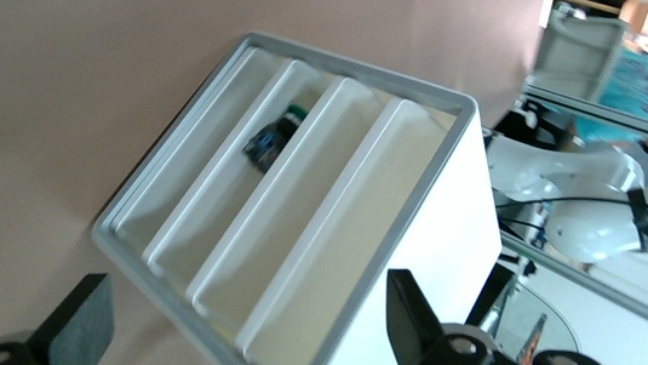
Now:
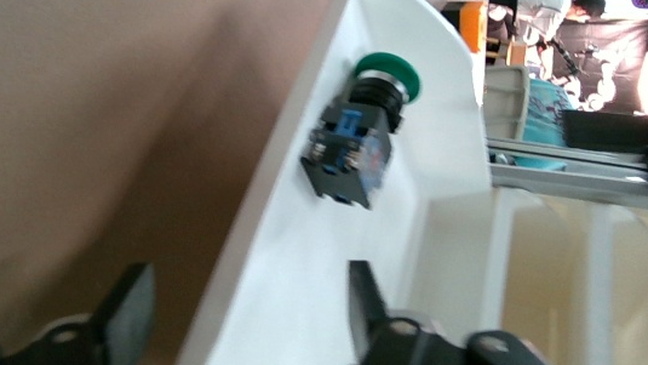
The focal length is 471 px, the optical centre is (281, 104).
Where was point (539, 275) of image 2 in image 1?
[338, 143]
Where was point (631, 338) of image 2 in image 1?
[372, 194]
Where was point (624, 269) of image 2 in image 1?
[396, 148]
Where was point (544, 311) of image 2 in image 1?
[328, 167]
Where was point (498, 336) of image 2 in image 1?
on the gripper
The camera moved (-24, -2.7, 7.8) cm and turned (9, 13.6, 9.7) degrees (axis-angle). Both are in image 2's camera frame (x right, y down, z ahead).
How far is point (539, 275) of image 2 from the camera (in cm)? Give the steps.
Match in image 1: (338, 143)
Lens distortion: small
With the camera's turn undone = (338, 143) rotated by (-9, -13.6, -9.7) degrees = (238, 218)
Shift in x = 238 - 539 = -301 px
Pixels from centre = 238 - 281 = -43 px
Depth = (focal length * move right - pixels from centre * move ahead) / shift = (471 * (-24) - (-43) * 7.8) / (-301) = (-11304 - (-335.4)) / (-301) = -10968.6 / (-301) = 36.4 cm
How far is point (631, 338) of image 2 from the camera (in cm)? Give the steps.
Match in image 1: (372, 194)
Lens distortion: small
With the camera's turn undone = (372, 194) rotated by (-9, -13.6, -9.7) degrees = (281, 263)
Shift in x = 281 - 631 = -350 px
Pixels from centre = 281 - 281 = 0 px
Depth = (focal length * move right - pixels from centre * move ahead) / shift = (471 * (-24) - 0 * 7.8) / (-350) = (-11304 - 0) / (-350) = -11304 / (-350) = 32.3 cm
